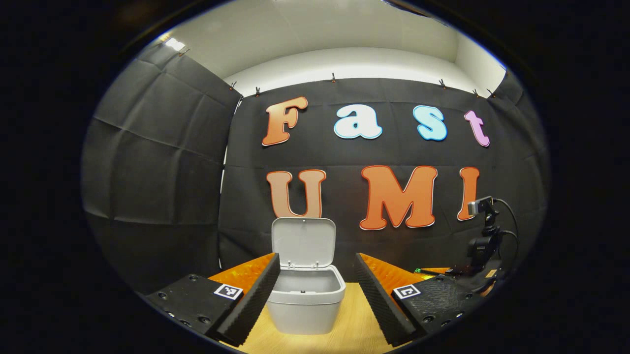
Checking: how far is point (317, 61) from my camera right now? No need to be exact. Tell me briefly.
Somewhere near 101 cm.
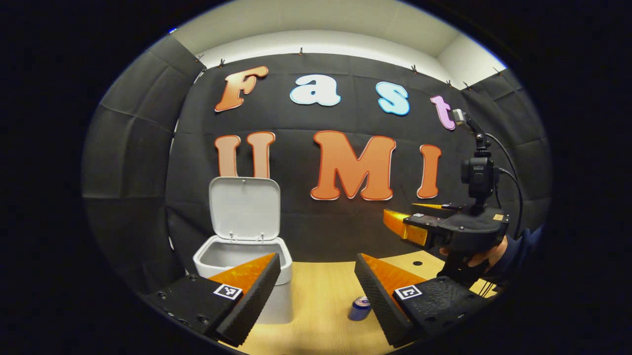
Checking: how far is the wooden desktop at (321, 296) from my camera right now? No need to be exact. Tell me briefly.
Somewhere near 46 cm.
